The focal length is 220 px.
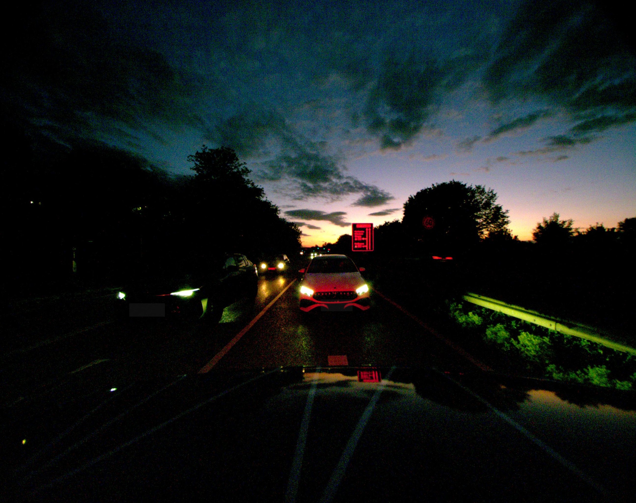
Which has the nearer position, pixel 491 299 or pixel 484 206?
pixel 491 299

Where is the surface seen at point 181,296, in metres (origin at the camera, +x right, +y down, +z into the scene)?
(-2.65, 0.81, 4.30)

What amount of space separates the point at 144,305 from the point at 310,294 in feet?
10.4

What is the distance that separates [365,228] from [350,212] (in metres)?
2.54

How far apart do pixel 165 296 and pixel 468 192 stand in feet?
117

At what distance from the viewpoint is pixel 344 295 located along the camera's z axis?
4994 mm

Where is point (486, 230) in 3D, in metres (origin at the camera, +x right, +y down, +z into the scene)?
(21.65, -2.98, 28.95)

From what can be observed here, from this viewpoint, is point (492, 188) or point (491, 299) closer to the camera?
point (491, 299)

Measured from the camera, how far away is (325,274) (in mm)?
7714

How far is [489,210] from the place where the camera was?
28769 millimetres

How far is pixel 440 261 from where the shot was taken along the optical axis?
22.2 metres

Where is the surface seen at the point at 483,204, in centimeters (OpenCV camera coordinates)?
(2031, -614, 2760)

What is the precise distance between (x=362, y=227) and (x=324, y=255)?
35465 mm

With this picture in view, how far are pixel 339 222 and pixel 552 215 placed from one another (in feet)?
90.8

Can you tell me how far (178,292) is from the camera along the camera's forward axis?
14.8 feet

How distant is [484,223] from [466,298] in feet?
92.6

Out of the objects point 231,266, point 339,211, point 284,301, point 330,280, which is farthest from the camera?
point 339,211

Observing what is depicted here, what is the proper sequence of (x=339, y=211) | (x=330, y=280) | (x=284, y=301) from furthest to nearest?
1. (x=339, y=211)
2. (x=284, y=301)
3. (x=330, y=280)

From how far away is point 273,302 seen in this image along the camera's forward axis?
7.58 meters

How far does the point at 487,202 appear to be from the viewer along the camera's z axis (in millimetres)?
30505

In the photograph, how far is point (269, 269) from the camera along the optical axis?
1628cm

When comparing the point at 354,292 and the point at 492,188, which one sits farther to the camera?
the point at 492,188

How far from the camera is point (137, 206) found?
138 feet
